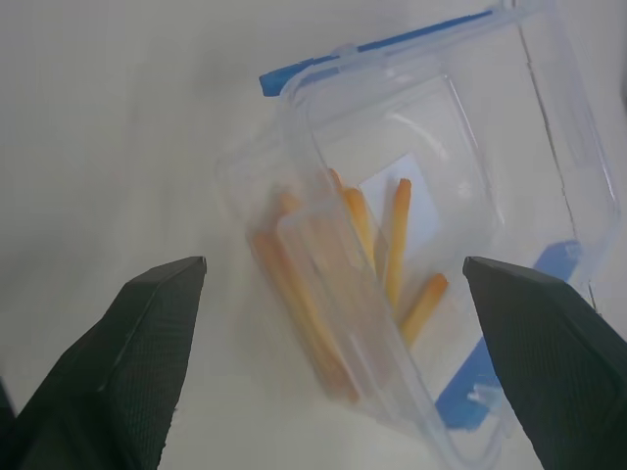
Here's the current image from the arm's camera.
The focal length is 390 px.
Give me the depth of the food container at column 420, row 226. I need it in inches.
7.9 inches

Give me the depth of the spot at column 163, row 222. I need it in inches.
5.0 inches

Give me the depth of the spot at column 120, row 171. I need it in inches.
4.8 inches

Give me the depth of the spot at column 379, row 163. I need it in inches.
7.5 inches

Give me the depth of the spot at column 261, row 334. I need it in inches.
5.7 inches

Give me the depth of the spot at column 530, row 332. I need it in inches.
2.9 inches

